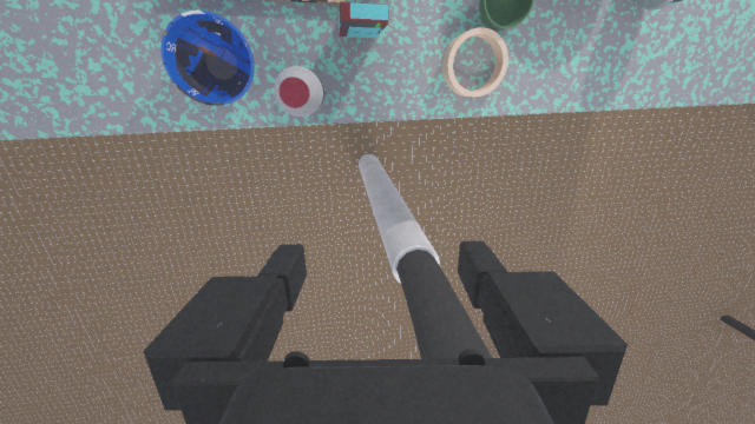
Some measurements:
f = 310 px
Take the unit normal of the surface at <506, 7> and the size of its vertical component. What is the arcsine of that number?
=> ~90°
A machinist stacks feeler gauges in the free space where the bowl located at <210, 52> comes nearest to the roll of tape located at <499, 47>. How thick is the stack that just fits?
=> ~26.4 centimeters
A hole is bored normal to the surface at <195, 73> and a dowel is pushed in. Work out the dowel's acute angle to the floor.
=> ~41°
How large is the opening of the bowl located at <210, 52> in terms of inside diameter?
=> ~10.0 centimeters
